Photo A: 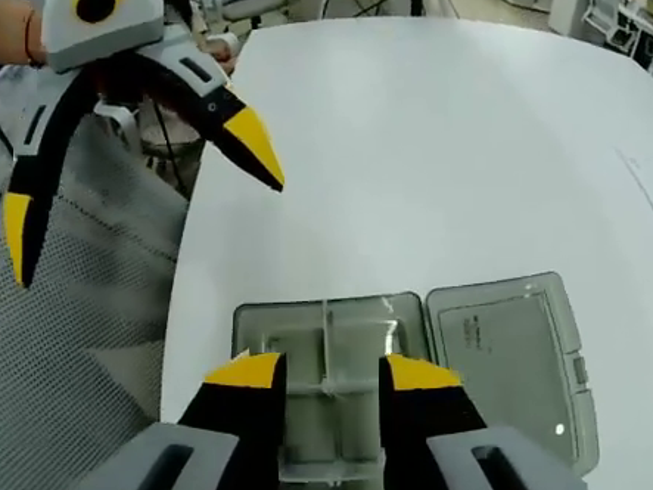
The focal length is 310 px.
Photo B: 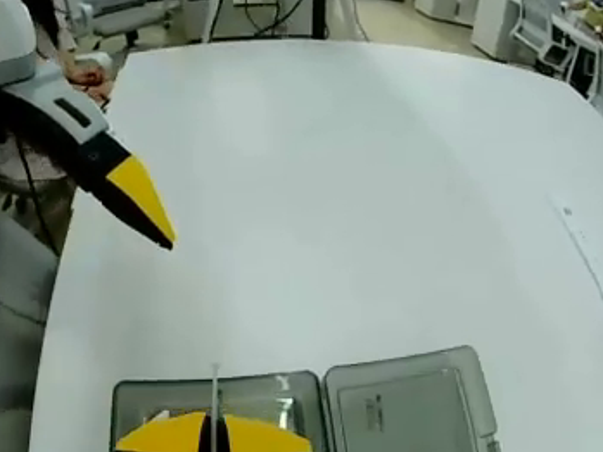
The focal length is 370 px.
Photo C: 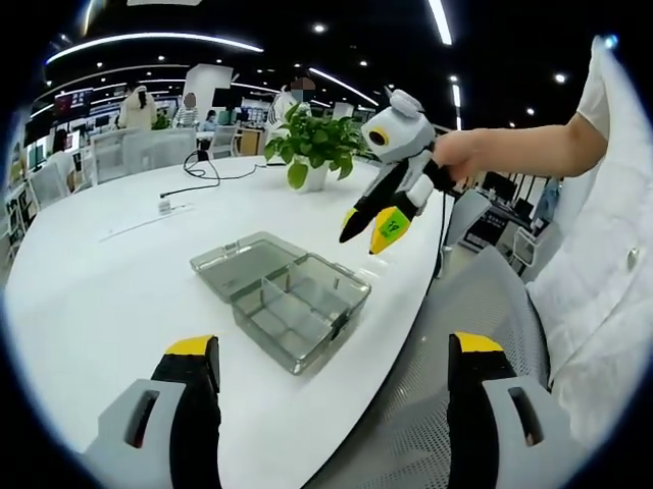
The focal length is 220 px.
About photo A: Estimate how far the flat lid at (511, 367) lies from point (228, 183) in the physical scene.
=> Approximately 30.5 cm.
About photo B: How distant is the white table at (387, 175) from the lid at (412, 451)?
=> Approximately 28.2 cm.
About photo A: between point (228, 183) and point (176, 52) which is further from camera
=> Point (228, 183).
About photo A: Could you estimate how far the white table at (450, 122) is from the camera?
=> Approximately 33.5 cm.
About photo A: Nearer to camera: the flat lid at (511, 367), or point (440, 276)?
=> The flat lid at (511, 367).
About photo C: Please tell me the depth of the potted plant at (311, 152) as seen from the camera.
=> Approximately 68.0 cm.
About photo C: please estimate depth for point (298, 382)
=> Approximately 20.1 cm.
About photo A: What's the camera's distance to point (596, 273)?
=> Approximately 21.4 cm.
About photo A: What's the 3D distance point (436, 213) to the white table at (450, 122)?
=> Approximately 14.5 cm.
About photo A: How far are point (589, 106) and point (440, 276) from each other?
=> Approximately 44.4 cm.
